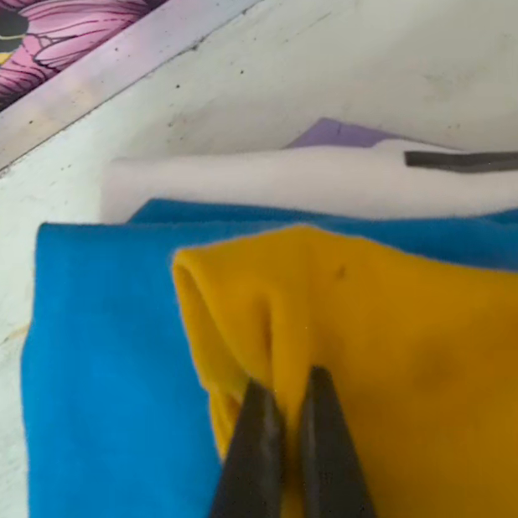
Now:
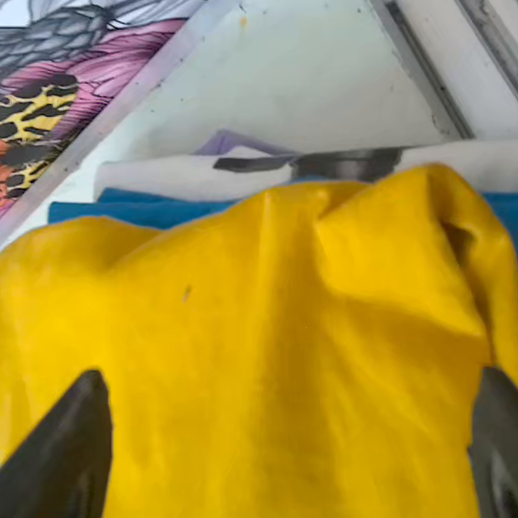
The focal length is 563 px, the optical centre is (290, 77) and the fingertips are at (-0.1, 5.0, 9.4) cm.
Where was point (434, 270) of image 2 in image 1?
out of view
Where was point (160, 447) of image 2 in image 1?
out of view
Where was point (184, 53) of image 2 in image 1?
[215, 11]
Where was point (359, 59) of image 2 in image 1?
out of view
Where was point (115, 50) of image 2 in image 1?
out of view
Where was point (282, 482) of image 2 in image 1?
out of view
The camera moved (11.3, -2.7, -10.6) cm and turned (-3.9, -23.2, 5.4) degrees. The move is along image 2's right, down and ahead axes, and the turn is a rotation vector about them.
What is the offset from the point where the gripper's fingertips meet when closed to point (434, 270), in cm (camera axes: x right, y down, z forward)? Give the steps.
Same point in image 1: out of view, so can't triangulate
Estimated depth ≈ 13.2 cm
Right of the camera ≈ 3.4 cm
Down from the camera ≈ 4.2 cm
Offset = (right, down, depth) - fingertips = (3.4, 4.2, 13.2) - (-0.1, 5.0, 9.4) = (3.5, -0.8, 3.8) cm
Between the fingers? no
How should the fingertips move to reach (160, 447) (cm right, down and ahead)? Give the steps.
Same point in image 1: out of view, so can't triangulate
Estimated depth ≈ 15.6 cm
Right of the camera ≈ -3.6 cm
Down from the camera ≈ 9.5 cm
Offset = (right, down, depth) - fingertips = (-3.6, 9.5, 15.6) - (-0.1, 5.0, 9.4) = (-3.5, 4.5, 6.2) cm
Between the fingers? no
